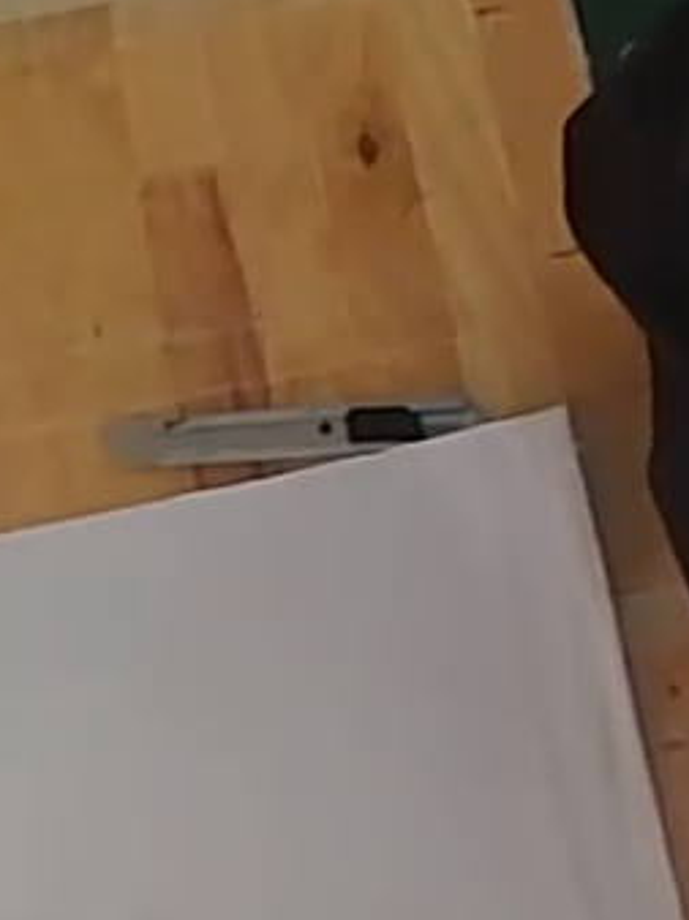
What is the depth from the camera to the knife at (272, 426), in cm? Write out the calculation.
Edge pixels: (107, 443), (483, 421)
Actual size across the view ≈ 15.3 cm
Apparent size = √((483 - 107)² + (443 - 421)²) = 377 px
Focal length ≈ 1710 px
Depth = focal length × actual size / apparent size = 1710 × 15.3 / 377 = 69.4 cm
